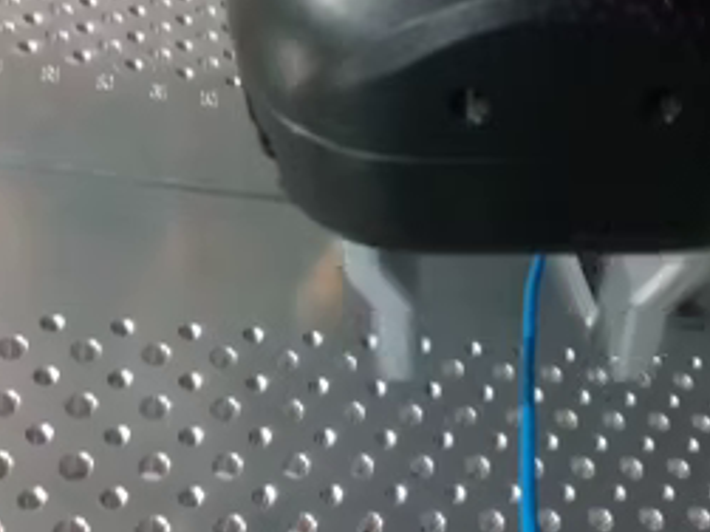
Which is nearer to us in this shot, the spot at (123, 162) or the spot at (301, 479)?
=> The spot at (301, 479)
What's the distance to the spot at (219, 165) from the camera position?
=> 34.5 cm
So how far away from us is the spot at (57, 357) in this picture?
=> 26.6 cm
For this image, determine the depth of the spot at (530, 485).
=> 26.9 cm
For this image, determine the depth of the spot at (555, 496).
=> 27.4 cm
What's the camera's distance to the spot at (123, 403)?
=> 26.0 cm
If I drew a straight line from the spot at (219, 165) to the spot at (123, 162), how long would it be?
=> 3.5 cm
